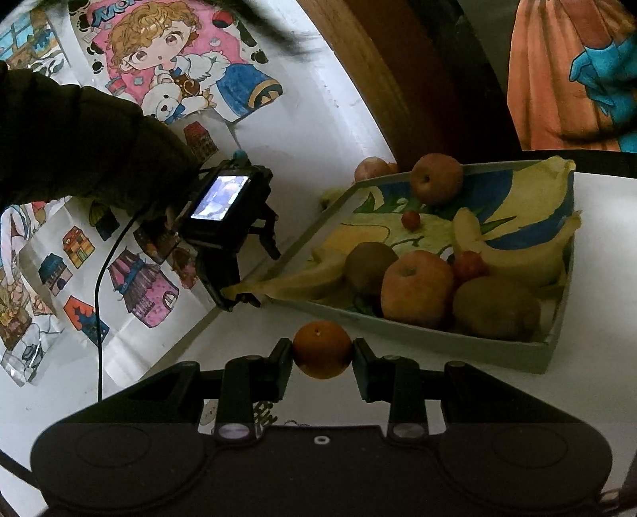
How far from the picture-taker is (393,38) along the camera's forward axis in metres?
0.379

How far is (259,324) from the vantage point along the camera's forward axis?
15.39 inches

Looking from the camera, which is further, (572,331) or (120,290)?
(120,290)

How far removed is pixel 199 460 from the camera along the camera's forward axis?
44 millimetres

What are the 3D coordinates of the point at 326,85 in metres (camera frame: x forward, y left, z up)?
(0.482, -0.009, 0.358)

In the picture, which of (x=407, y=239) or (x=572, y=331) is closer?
(x=572, y=331)

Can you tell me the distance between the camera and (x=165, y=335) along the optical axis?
0.384 metres

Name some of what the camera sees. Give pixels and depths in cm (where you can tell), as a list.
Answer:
- apple [416, 288]: 20.7 cm
- white table [597, 239]
- pale fruit [372, 169]: 48.1 cm
- dark sleeve [80, 147]
- shallow tray [438, 336]: 18.8 cm

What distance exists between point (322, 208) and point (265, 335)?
259 millimetres

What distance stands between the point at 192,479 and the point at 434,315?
0.194 m

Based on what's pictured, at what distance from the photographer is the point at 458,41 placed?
1.349 ft

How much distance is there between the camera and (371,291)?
0.276 metres

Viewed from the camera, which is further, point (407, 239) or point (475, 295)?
point (407, 239)

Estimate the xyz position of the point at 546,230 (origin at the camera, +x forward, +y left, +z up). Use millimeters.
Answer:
(227, -219, 44)

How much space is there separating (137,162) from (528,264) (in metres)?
0.379

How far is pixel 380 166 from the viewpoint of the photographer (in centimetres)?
48.0

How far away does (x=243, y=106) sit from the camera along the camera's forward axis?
16.06 inches

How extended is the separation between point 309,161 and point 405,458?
50.6 centimetres
